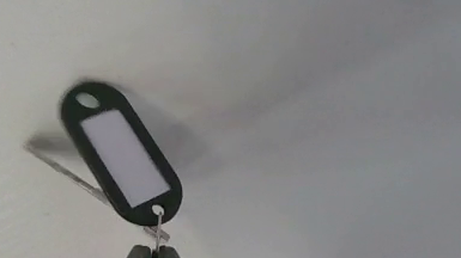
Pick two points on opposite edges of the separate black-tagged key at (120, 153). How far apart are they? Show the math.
Physical size ~ 2.1 cm
Opposite edges: (92, 171), (150, 135)
Apparent size = sqrt((150 - 92)**2 + (171 - 135)**2) = 68 px
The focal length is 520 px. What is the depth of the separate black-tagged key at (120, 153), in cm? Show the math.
Distance from the camera = focal length * physical size / apparent size = 520 * 2.1 / 68 = 16.1 cm
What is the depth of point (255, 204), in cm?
19.4
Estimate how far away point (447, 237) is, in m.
0.23
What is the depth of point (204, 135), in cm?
17.5
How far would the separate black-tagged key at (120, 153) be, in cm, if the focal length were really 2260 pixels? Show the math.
Distance from the camera = focal length * physical size / apparent size = 2260 * 2.1 / 68 = 69.8 cm
